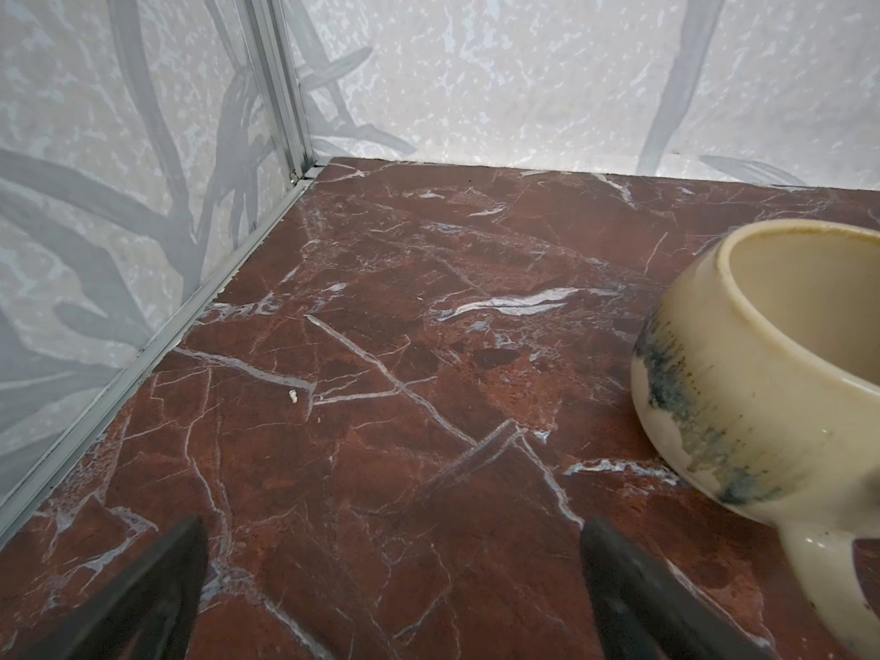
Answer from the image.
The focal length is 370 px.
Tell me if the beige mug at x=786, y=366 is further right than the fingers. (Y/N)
Y

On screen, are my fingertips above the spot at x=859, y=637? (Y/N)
Y

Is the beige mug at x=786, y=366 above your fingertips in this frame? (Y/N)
Y

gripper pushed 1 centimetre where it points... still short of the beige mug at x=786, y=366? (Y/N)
Y

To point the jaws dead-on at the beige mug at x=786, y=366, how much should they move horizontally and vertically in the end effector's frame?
0.116 m to the right, 0.029 m up

